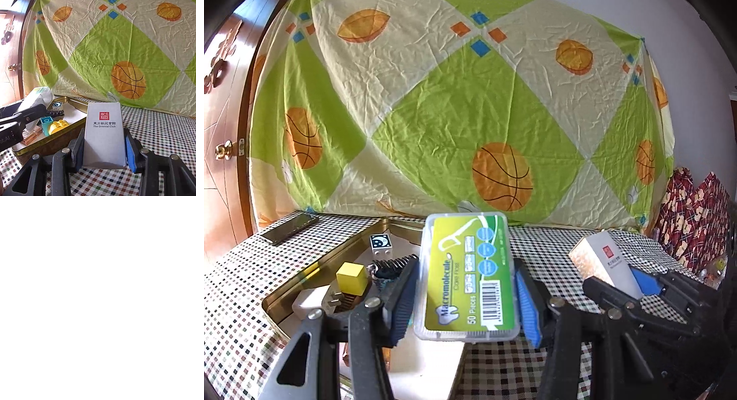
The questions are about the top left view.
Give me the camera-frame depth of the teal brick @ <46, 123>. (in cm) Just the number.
23.2
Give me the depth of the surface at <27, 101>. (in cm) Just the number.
14.0
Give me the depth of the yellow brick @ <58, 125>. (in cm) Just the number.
22.7
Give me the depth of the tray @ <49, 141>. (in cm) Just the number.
17.2
